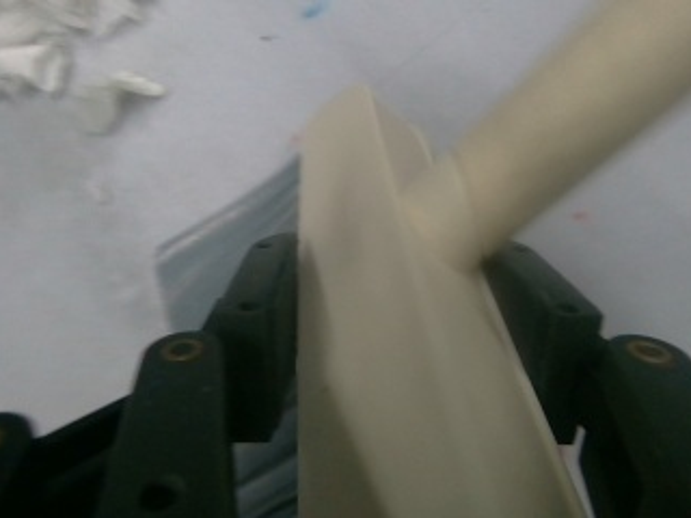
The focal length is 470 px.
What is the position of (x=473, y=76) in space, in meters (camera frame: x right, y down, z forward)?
(0.048, -0.068, 0.175)

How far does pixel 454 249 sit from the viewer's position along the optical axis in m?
0.09

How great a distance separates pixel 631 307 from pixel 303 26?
160 mm

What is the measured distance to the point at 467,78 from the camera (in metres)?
0.17

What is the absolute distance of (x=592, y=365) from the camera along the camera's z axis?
0.232ft

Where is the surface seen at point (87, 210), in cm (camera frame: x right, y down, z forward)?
(-9.9, -1.9, 18.0)

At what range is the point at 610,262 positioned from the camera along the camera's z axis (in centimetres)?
14.8

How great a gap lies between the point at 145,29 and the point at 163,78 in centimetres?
2.9

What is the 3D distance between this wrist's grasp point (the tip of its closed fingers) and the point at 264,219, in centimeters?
7.1

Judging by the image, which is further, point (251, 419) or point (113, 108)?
point (113, 108)

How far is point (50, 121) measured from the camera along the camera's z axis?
194 mm

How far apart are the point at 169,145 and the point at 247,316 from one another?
133 millimetres

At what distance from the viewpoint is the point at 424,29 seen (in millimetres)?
184

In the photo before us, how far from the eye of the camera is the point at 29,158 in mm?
191

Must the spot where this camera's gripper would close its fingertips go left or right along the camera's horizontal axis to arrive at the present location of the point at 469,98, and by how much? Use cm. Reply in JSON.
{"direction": "right", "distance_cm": 3.6}

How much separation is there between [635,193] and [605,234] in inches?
0.72

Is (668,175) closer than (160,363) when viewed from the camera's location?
No

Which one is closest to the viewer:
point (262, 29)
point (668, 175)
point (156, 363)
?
point (156, 363)

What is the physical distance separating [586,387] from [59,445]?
7.5cm

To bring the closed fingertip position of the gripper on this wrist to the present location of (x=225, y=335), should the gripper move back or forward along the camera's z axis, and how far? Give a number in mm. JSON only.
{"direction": "back", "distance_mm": 39}

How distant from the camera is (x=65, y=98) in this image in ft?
0.64

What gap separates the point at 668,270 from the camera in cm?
14.4

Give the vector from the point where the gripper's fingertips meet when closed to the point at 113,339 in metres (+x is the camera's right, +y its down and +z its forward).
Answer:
(-0.090, 0.022, 0.050)

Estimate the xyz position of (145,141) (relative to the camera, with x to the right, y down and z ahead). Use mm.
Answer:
(-79, -46, 185)

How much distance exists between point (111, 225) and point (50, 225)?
2.6cm

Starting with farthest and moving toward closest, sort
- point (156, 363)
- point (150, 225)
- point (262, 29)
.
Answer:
point (262, 29), point (150, 225), point (156, 363)

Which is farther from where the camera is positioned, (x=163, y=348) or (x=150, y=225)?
(x=150, y=225)
